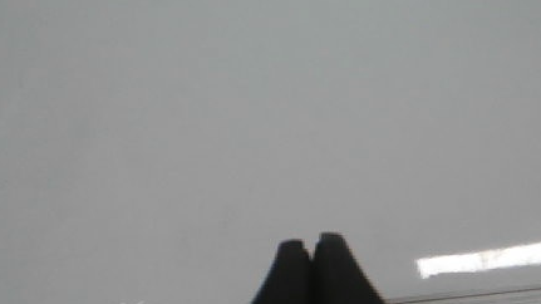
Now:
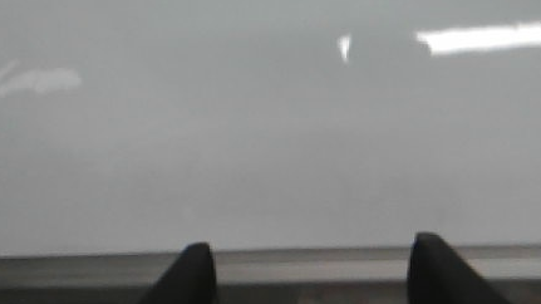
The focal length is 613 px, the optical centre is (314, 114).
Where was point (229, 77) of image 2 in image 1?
[263, 132]
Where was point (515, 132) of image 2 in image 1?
out of view
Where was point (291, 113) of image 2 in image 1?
[321, 160]
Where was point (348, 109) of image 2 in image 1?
[374, 150]
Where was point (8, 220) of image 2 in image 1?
[53, 295]
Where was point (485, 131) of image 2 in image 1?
[511, 157]
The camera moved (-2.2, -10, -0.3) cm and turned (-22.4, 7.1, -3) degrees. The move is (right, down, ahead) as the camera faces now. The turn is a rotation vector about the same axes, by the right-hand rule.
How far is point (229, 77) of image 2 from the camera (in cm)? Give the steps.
In image 1: (263, 132)
Lens distortion: small
Corrected for the turn = (263, 132) rotated by (22.4, -7.1, 3) degrees = (184, -125)
Disparity in y = -125 - 77 = -202 px
Pixels from centre = -125 - 114 = -239 px
Depth = (focal length · move down - pixels from centre · move ahead) / disparity = (613 · (-10) - (-239) · (-0.3)) / (-202) = (-6130 - 71.7) / (-202) = -6201.7 / (-202) = 30.7 cm
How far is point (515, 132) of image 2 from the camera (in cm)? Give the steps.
In image 1: out of view, so can't triangulate
Depth ≈ 29.5 cm
